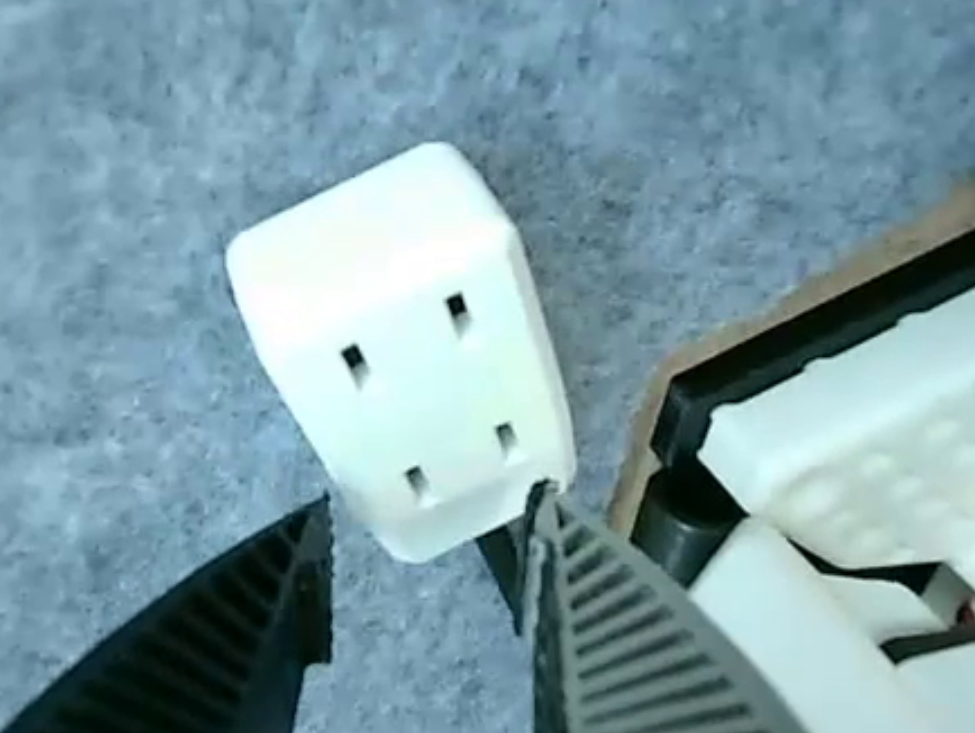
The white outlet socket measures 3.0 cm across.
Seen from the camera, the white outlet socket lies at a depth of 11.2 cm.
